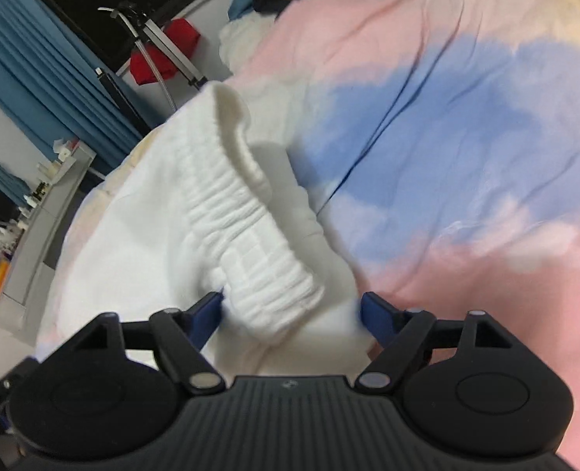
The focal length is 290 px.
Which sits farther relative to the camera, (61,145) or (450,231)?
(61,145)

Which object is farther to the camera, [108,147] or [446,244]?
[108,147]

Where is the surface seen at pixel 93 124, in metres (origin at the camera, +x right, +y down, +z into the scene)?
(-1.330, -0.738, 1.526)

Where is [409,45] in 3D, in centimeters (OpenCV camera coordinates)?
(13.7, -21.8, 26.2)

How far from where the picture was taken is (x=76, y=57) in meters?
1.115

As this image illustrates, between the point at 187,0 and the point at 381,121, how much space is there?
5.394ft

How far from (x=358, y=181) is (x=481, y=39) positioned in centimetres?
25.9

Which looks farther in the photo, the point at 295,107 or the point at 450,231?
the point at 295,107

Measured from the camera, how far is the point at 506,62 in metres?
0.207

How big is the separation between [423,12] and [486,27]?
9.5 centimetres

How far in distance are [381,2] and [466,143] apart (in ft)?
1.059

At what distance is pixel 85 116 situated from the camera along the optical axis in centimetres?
146.5

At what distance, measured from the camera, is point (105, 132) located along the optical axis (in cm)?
157.9

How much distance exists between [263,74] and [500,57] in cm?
34.4

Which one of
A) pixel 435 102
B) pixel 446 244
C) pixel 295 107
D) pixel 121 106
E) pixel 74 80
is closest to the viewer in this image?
pixel 446 244

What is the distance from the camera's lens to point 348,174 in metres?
0.237

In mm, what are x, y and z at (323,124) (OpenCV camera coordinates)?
(33, -110, 272)

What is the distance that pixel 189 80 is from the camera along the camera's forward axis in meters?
1.227

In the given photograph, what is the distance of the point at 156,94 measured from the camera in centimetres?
146.7

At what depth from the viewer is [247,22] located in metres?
0.972

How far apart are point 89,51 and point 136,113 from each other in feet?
2.438

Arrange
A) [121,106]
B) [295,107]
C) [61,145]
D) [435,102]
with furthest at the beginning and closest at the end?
[61,145]
[121,106]
[295,107]
[435,102]

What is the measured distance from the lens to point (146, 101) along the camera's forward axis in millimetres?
1518
